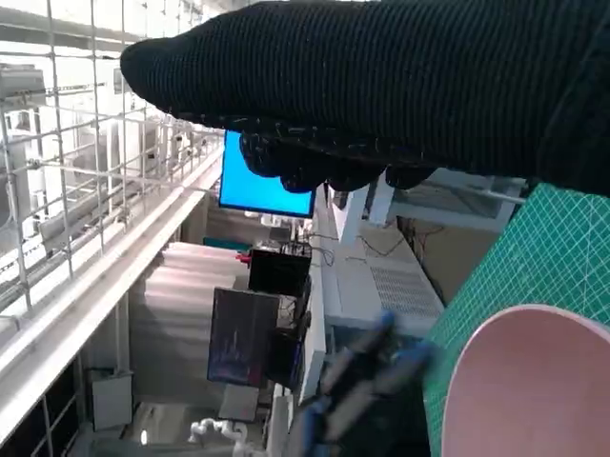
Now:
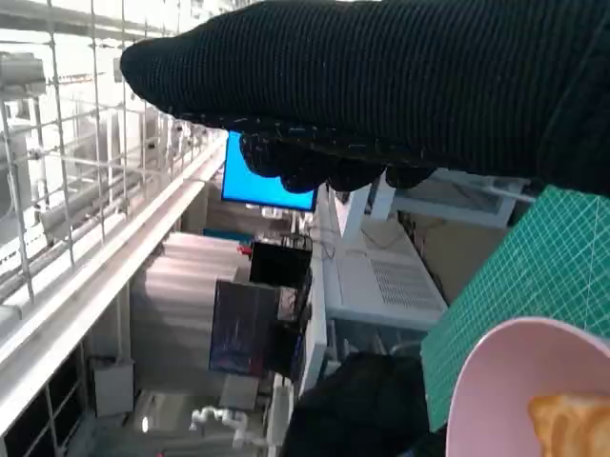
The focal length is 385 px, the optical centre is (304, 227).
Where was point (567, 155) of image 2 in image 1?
on the gripper
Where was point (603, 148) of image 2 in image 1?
on the gripper
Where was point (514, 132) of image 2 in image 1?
on the gripper
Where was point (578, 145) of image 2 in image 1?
on the gripper
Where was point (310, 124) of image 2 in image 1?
on the gripper
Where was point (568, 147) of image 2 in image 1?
on the gripper
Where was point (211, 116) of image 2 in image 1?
on the gripper
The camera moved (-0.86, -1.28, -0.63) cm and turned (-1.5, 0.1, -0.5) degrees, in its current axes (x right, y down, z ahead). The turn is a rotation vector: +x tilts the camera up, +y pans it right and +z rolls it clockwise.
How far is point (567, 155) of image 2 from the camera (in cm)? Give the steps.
Match in image 1: it moves with the camera, so can't triangulate
Depth by eye ≈ 5.4 cm
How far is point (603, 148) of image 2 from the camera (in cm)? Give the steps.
Match in image 1: it moves with the camera, so can't triangulate
Depth by eye ≈ 5.2 cm
